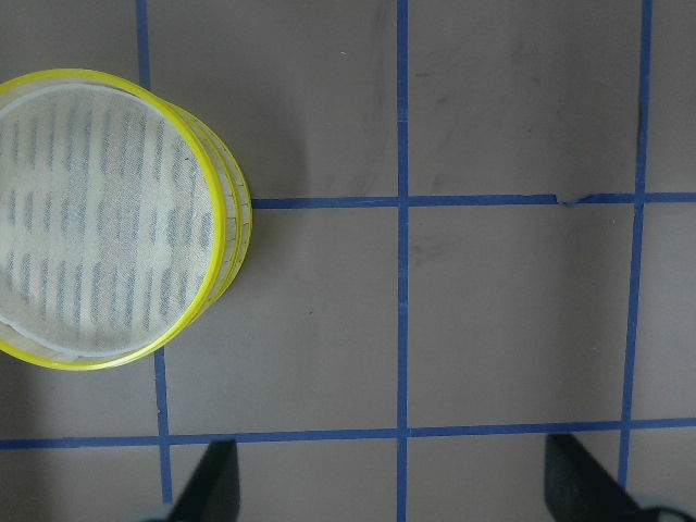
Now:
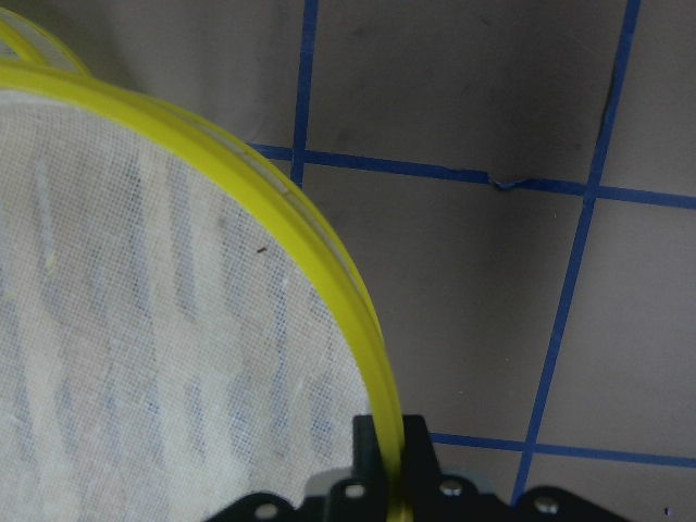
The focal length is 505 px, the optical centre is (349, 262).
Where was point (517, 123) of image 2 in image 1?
[572, 153]
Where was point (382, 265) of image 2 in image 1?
[480, 282]
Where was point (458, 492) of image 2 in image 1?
on the gripper
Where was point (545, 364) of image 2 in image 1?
[627, 348]
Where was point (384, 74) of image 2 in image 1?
[464, 129]
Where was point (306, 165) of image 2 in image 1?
[410, 208]
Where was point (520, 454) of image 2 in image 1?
[619, 432]
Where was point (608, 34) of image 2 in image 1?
[630, 77]
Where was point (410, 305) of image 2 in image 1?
[507, 312]
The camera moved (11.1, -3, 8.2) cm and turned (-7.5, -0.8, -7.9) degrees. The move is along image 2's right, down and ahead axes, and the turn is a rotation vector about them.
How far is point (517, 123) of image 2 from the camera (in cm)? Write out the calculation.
In image 1: (572, 153)
Lens distortion: small
With the camera's turn undone = (572, 153) rotated by (7.5, 0.8, 7.9) degrees = (606, 115)
Disparity in x = 606 − 517 = 89 px
Pixels from centre = 606 − 349 = 257 px
Depth = (focal length × move right − pixels from centre × move ahead) ÷ disparity = (505 × 11.1 − 257 × 8.2) ÷ 89 = (5605.5 − 2107.4) ÷ 89 = 3498.1 ÷ 89 = 39.3 cm
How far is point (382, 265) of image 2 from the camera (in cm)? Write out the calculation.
In image 1: (480, 282)
Lens distortion: small
With the camera's turn undone = (480, 282) rotated by (7.5, 0.8, 7.9) degrees = (488, 234)
Disparity in x = 488 − 382 = 106 px
Pixels from centre = 488 − 349 = 139 px
Depth = (focal length × move right − pixels from centre × move ahead) ÷ disparity = (505 × 11.1 − 139 × 8.2) ÷ 106 = (5605.5 − 1139.8) ÷ 106 = 4465.7 ÷ 106 = 42.1 cm
